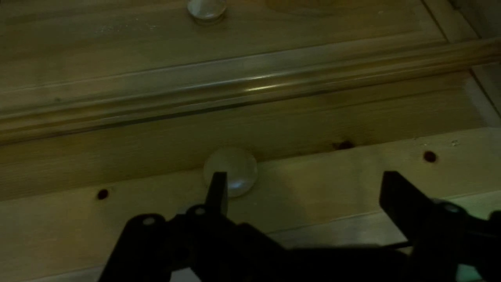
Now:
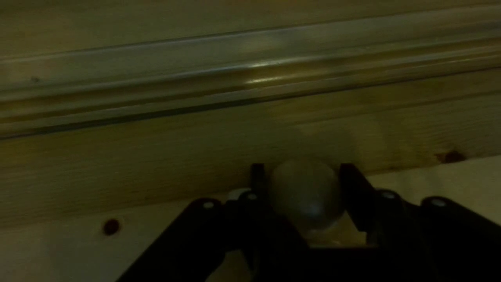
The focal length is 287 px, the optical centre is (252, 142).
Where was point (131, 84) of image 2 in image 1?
[120, 101]
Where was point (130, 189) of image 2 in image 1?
[116, 170]
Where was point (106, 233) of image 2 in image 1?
[99, 198]
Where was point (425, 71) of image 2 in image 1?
[332, 85]
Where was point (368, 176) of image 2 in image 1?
[280, 159]
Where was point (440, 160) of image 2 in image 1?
[335, 148]
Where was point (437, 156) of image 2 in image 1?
[332, 144]
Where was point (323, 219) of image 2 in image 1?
[238, 184]
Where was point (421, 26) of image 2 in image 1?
[334, 53]
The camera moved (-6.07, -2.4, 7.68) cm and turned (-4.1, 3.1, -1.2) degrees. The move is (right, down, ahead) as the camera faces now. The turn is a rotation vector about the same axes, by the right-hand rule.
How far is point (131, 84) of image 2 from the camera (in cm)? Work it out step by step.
In image 1: (120, 101)
Lens distortion: small
Without the rotation = (120, 101) rotated by (4.1, -3.1, 1.2) degrees = (100, 75)
Parallax in x = 100 - 131 = -31 px
Pixels from centre = 100 - 252 = -152 px
Depth = (focal length × move right - pixels from centre × move ahead) / parallax = (287 × (-6.07) - (-152) × 7.68) / (-31) = (-1742.09 - (-1167.36)) / (-31) = -574.73 / (-31) = 18.5 cm
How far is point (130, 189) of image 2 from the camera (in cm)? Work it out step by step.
In image 1: (116, 170)
Lens distortion: small
Without the rotation = (116, 170) rotated by (4.1, -3.1, 1.2) degrees = (97, 147)
Parallax in y = 147 - 189 = -42 px
Pixels from centre = 147 - 142 = 5 px
Depth = (focal length × move down - pixels from centre × move ahead) / parallax = (287 × (-2.4) - 5 × 7.68) / (-42) = (-688.8 - 38.4) / (-42) = -727.2 / (-42) = 17.3 cm
